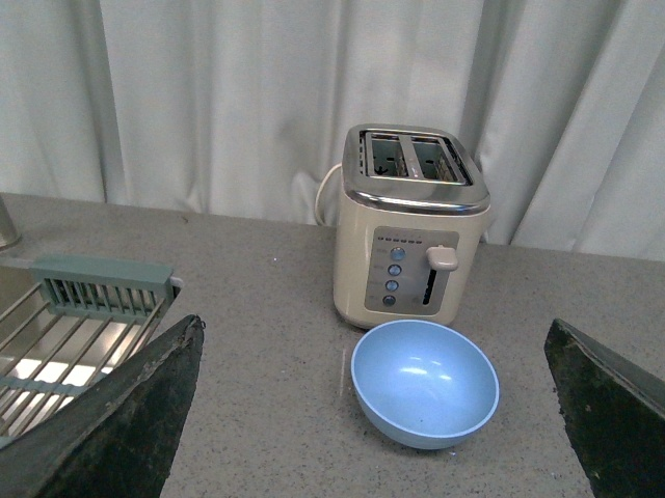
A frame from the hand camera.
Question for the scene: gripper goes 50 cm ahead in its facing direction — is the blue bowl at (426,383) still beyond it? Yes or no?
no
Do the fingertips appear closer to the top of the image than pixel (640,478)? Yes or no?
yes
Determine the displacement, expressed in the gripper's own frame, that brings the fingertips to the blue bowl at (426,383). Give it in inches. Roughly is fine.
right 4 in, down 11 in and forward 9 in
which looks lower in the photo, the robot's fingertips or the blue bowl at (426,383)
the blue bowl at (426,383)
